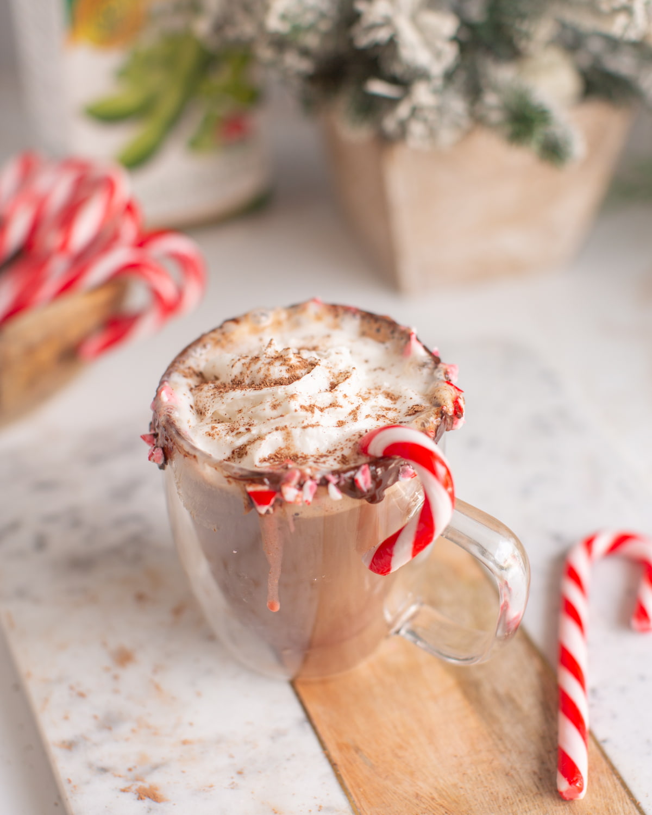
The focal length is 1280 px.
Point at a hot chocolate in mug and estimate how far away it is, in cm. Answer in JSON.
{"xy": [319, 489], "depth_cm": 35.9}
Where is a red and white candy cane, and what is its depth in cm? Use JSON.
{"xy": [432, 491], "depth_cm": 35.9}
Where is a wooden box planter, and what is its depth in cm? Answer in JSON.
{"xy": [474, 200], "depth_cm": 59.6}
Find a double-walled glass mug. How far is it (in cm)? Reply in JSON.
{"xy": [319, 565], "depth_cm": 38.5}
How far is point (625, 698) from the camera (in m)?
0.414
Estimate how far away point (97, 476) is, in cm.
50.9
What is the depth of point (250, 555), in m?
0.385
